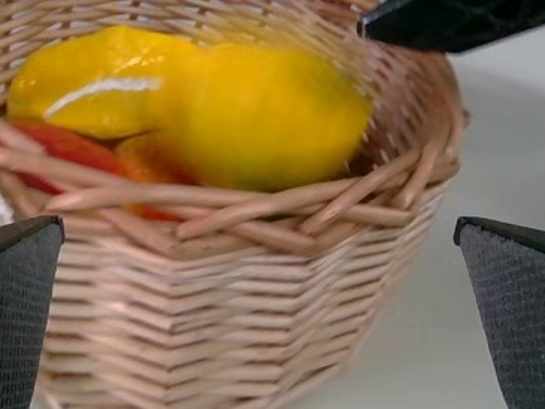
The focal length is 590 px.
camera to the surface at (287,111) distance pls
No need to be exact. 21 centimeters
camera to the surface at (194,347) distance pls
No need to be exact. 17 centimeters
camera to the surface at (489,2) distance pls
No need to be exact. 15 centimeters
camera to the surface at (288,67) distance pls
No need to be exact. 21 centimeters
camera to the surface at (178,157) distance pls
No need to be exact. 23 centimeters
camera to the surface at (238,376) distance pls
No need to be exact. 18 centimeters
